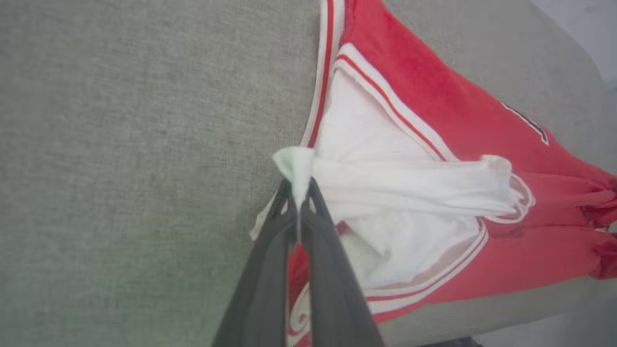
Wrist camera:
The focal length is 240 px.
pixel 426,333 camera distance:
0.168 metres.
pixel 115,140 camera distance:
0.108 metres.
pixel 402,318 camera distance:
0.161 metres.
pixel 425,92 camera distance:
0.171 metres.
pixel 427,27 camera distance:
0.201 metres.
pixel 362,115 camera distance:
0.154 metres.
